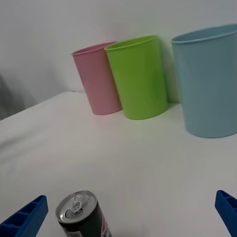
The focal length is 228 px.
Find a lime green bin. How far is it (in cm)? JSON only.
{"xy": [138, 77], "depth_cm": 63.5}
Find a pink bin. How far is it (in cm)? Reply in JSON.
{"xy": [98, 79], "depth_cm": 73.4}
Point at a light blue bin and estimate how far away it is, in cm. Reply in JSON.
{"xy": [213, 86], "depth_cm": 46.1}
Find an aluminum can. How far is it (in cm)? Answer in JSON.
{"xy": [87, 231], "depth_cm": 26.4}
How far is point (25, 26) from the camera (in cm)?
117.3
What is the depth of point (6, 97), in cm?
194.8
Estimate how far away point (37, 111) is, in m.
1.035
